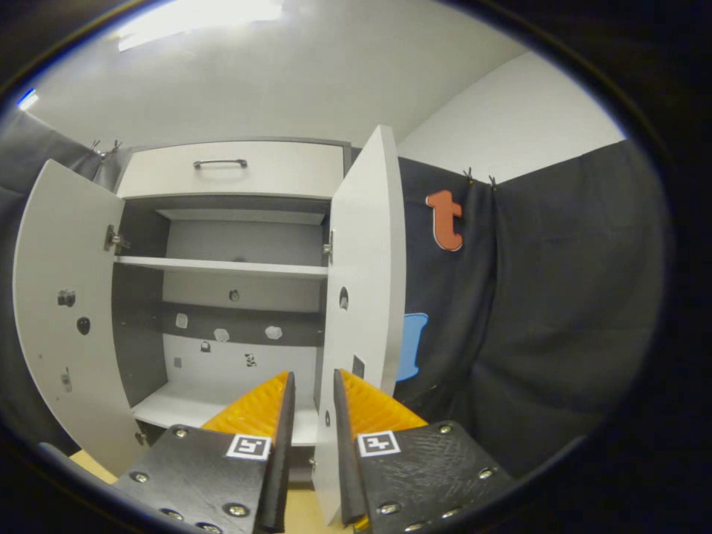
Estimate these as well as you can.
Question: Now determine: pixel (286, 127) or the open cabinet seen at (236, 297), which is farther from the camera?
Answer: Pixel (286, 127), by depth.

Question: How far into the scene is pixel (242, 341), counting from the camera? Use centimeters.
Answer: Roughly 62.1 centimeters.

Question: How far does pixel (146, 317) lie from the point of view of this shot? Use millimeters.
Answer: About 449 millimeters from the camera.

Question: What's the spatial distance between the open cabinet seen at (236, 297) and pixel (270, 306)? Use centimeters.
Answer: ~10.9 centimeters

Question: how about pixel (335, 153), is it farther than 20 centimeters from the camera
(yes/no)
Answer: Yes

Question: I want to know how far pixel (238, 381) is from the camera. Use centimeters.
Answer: The depth is 59.6 centimeters.

